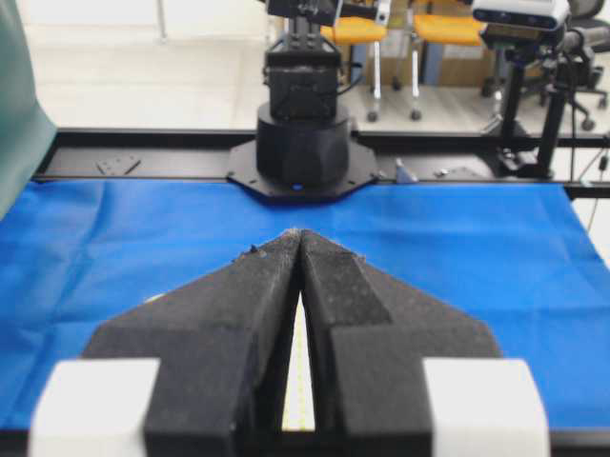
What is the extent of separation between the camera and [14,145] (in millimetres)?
694

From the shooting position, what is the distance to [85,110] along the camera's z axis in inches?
124.03

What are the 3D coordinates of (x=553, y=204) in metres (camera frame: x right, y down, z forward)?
(0.326, -0.026, 0.762)

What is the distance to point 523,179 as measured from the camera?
2.743 feet

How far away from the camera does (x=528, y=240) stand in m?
0.70

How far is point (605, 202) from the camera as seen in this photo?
817 millimetres

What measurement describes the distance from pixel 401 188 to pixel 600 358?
2.350 feet

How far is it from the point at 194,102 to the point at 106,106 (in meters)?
0.47

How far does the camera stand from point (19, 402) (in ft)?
0.29

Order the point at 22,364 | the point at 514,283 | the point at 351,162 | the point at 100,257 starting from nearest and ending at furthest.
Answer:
the point at 22,364 < the point at 514,283 < the point at 100,257 < the point at 351,162

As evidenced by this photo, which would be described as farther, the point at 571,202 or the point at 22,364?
the point at 571,202

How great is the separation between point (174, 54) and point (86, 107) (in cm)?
99.0

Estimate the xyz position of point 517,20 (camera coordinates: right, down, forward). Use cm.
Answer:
(27.2, -25.0, 73.8)

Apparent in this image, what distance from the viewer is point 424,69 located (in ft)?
11.38

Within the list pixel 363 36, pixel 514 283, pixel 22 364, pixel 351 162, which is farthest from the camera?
pixel 363 36

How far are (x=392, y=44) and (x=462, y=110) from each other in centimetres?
54.9

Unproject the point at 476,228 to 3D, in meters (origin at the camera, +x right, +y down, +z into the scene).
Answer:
(0.217, 0.004, 0.723)

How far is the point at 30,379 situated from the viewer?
0.293 feet

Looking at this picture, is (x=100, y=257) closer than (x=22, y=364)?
No

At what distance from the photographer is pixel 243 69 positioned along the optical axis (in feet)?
12.29

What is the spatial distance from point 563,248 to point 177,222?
1.479 feet

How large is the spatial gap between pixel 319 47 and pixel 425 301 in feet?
2.31
